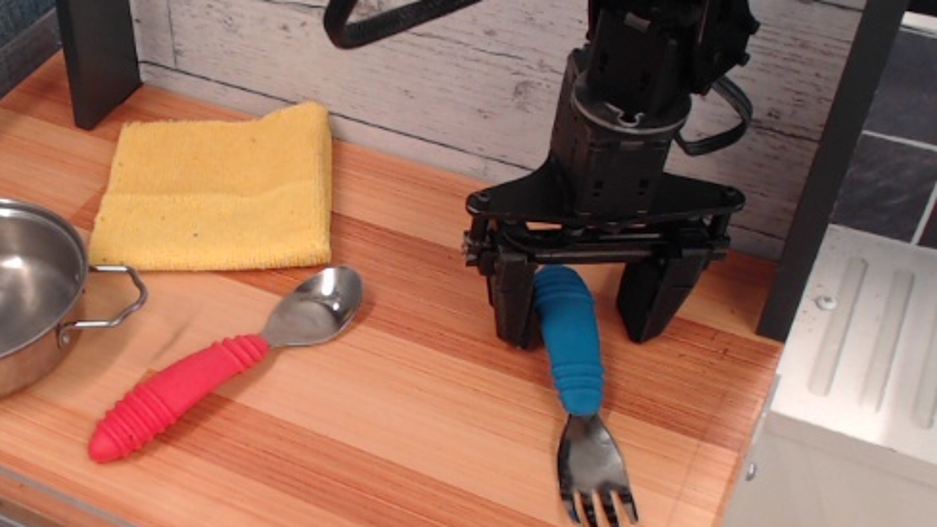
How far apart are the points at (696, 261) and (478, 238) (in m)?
0.08
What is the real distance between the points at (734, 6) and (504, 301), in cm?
13.6
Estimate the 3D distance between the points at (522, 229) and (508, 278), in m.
0.02
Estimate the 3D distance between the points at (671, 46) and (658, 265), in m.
0.11
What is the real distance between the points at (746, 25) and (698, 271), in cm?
9.8
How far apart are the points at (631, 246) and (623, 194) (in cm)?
3.3
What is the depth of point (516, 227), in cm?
43.5
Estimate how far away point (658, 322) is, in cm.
46.3
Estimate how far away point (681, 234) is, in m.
0.44
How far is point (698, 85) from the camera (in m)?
0.38
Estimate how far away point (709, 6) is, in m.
0.35
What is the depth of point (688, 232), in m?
0.44
